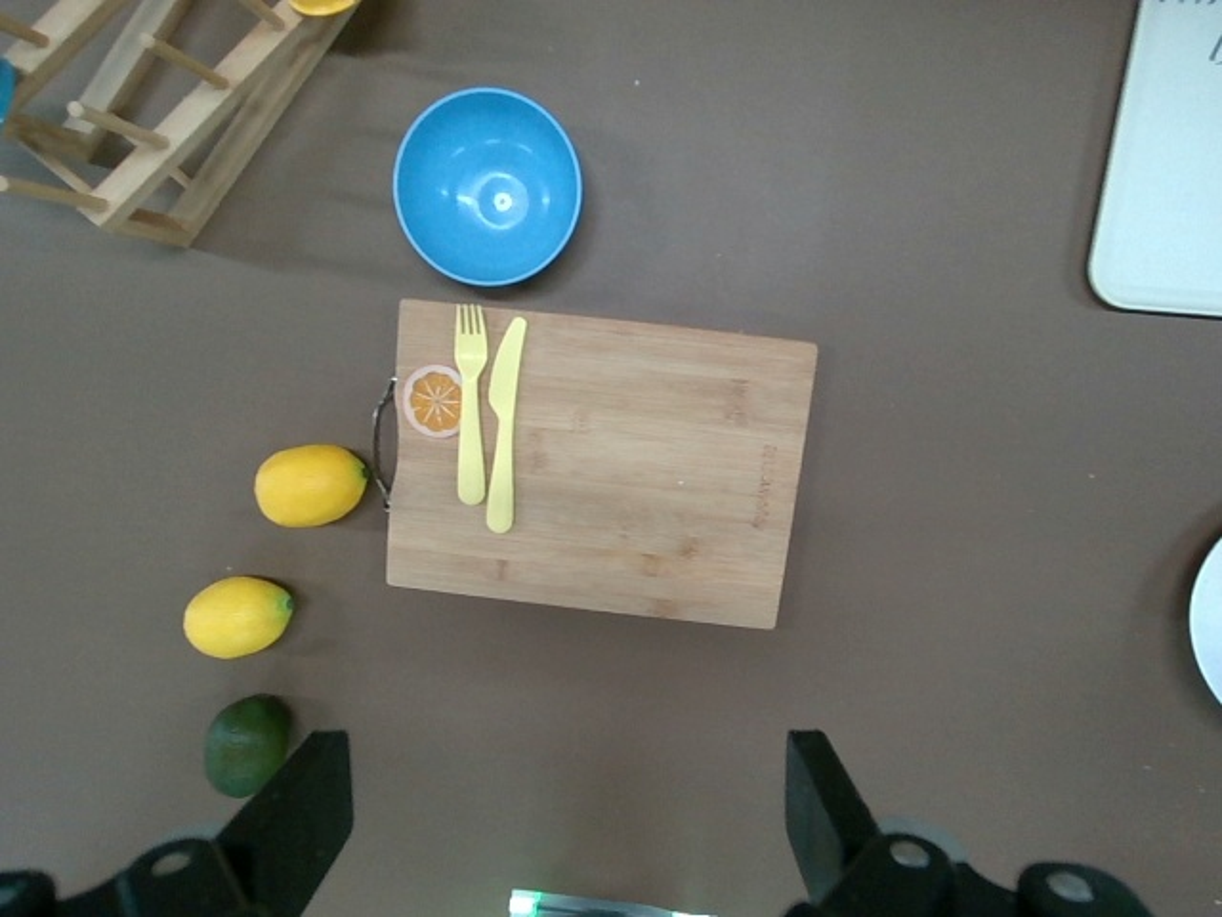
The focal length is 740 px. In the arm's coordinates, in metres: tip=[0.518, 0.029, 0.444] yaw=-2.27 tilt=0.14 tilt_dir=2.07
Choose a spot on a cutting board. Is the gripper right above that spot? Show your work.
Cutting board: pixel (659, 430)
Spot straight below the gripper: (631, 427)
Offset right in the image ≈ 0.022 m
Offset up in the image ≈ -0.003 m
Image right, in the arm's axes = (cos(yaw), sin(yaw)) = (cos(-2.27), sin(-2.27)) = (-0.644, -0.765)
Image up, in the arm's axes = (-sin(yaw), cos(yaw)) = (0.765, -0.644)
Move = offset right × image right + offset up × image up = 0.022 × (-0.644, -0.765) + (-0.003) × (0.765, -0.644) = (-0.016, -0.015) m
Target = tip + move = (0.518, 0.029) + (-0.016, -0.015) = (0.502, 0.014) m
Length of the move = √((-0.016)² + (-0.015)²) = 0.022 m
Lined up (within 0.02 m)? 0.022 ≥ 0.02, so no
